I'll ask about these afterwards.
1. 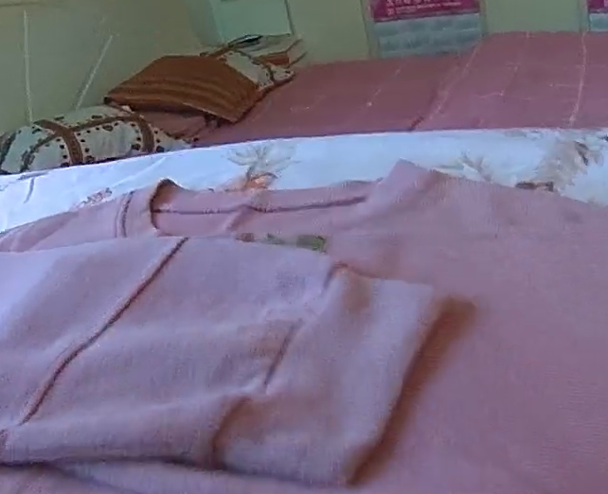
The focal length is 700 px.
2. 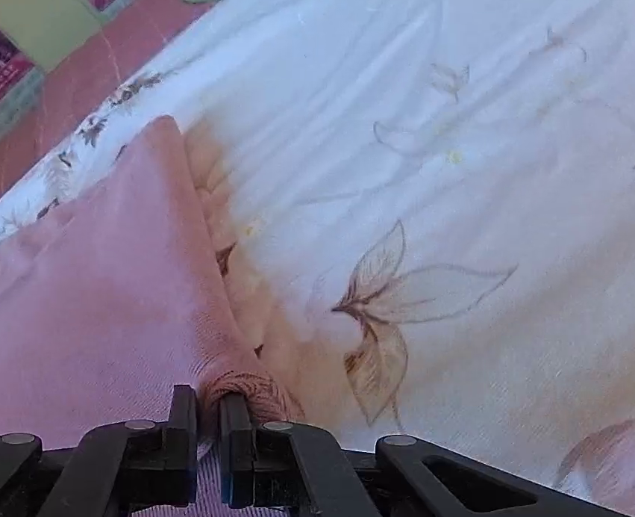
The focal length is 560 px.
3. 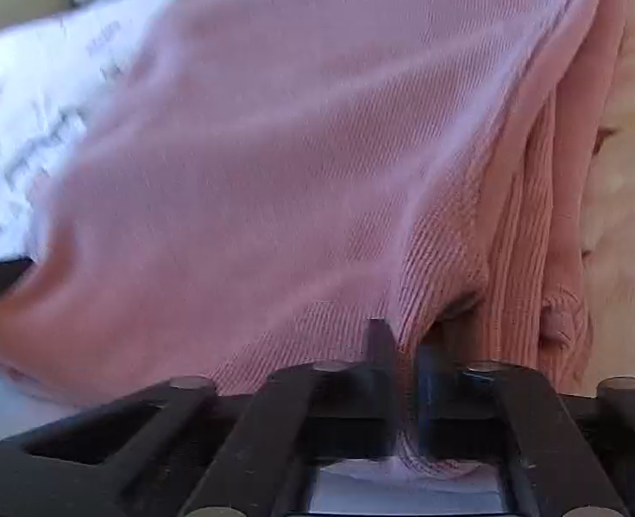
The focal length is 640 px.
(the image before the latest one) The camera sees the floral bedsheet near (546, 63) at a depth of 19 centimetres.
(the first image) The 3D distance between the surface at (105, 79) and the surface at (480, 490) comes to 197 centimetres.
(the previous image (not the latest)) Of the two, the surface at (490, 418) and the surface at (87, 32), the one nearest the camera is the surface at (490, 418).
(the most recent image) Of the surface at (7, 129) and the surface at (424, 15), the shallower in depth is the surface at (424, 15).
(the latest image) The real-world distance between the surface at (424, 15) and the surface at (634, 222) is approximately 11 centimetres.
